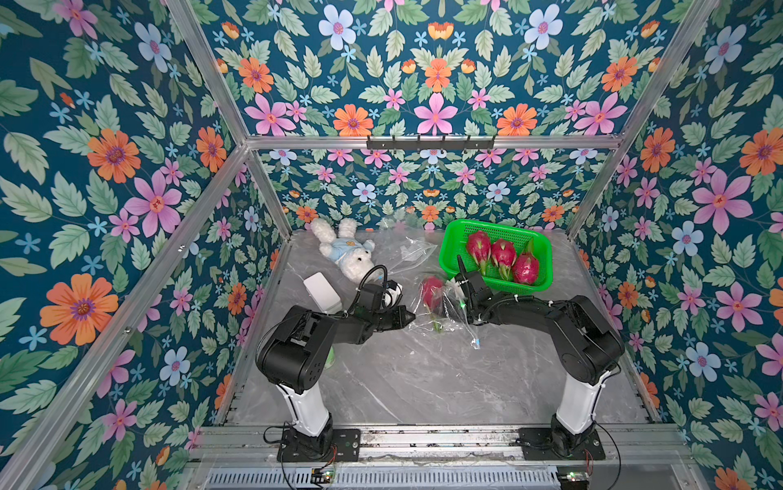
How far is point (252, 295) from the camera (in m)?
1.036
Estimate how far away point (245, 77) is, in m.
0.812
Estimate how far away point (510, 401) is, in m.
0.822
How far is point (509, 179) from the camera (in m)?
1.078
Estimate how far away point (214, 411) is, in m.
0.839
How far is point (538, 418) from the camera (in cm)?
79.2
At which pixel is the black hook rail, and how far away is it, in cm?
(393, 144), 92.7 cm
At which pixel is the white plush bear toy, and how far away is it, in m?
(342, 246), 1.054 m
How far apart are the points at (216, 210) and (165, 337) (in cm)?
35.9
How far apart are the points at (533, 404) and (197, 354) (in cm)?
90.6
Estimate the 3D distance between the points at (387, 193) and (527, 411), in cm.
83.2
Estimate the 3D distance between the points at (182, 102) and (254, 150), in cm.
24.4
